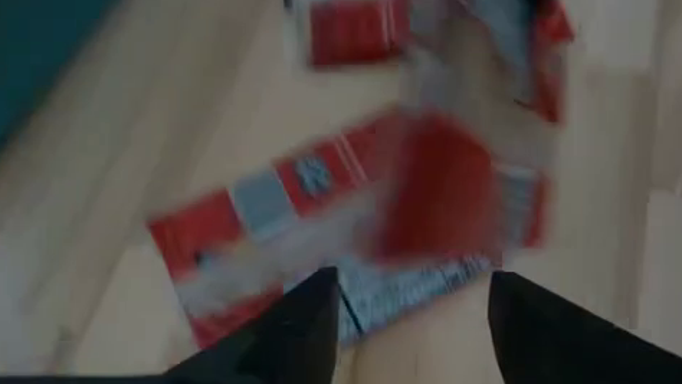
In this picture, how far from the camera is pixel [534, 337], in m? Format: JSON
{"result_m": 0.078}
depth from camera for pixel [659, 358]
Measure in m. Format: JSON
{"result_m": 0.061}
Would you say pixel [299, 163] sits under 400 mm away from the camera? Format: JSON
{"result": true}
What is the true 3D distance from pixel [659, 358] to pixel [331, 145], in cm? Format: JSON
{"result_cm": 21.6}
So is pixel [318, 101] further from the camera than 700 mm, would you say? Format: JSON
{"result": false}
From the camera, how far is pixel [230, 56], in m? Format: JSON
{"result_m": 0.299}
